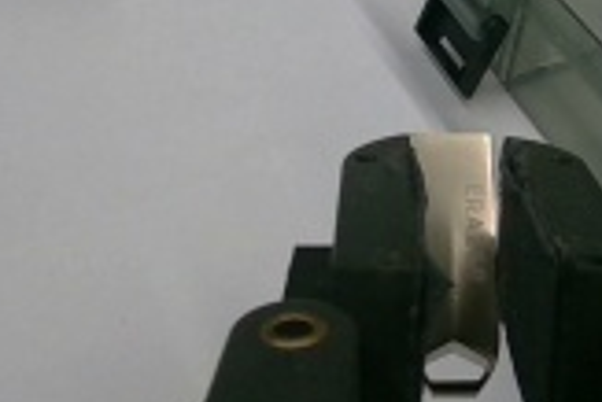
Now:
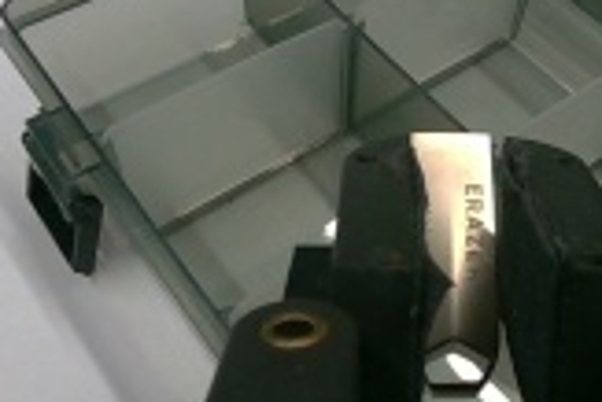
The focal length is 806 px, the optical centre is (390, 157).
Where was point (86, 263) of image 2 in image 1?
[472, 85]
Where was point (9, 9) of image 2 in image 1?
out of view
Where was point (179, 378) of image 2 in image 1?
hidden
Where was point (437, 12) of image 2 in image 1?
out of view
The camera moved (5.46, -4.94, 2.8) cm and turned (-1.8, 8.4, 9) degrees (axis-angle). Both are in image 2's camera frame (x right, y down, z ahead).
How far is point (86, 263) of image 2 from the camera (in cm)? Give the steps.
Match in image 1: (472, 85)
Lens distortion: small
Corrected for the turn = (472, 85) rotated by (1.8, -8.4, -9) degrees = (340, 57)
Parallax in x = 340 - 86 = 254 px
Pixels from centre = 340 - 390 = -50 px
Depth = (focal length * move right - pixels from centre * move ahead) / parallax = (806 * 5.46 - (-50) * 2.8) / 254 = (4400.76 - (-140)) / 254 = 4540.76 / 254 = 17.9 cm
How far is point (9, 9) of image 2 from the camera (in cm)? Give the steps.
Match in image 1: out of view, so can't triangulate
Estimated depth ~ 17.9 cm
